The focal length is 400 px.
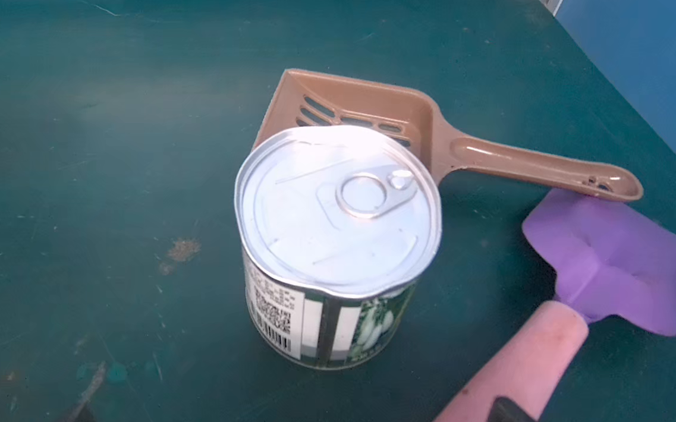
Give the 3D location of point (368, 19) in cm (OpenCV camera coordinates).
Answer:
(2.4, -16.4, 37.4)

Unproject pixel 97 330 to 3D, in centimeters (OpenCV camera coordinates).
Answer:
(-11.1, 5.1, 16.9)

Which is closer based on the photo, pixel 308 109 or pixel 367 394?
pixel 367 394

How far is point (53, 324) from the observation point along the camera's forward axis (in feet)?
0.547

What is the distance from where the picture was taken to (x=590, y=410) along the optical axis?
7.38 inches

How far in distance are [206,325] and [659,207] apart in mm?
267

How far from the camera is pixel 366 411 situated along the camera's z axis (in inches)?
6.70

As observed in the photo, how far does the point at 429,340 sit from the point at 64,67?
1.024 feet

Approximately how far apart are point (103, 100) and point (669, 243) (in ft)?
1.128

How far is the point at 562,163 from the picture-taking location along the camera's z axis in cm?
23.4

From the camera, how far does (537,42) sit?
1.251 ft

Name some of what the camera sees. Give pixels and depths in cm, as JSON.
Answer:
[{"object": "can", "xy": [337, 248], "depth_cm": 14.4}, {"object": "brown scoop", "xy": [438, 134], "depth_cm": 24.2}]

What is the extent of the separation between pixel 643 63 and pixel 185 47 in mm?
379

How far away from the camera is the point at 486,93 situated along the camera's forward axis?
1.059 feet

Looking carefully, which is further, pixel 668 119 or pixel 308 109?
pixel 668 119

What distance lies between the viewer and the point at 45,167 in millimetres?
220

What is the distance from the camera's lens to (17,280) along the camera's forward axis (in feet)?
0.575

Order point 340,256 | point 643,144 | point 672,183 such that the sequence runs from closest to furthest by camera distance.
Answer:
point 340,256, point 672,183, point 643,144
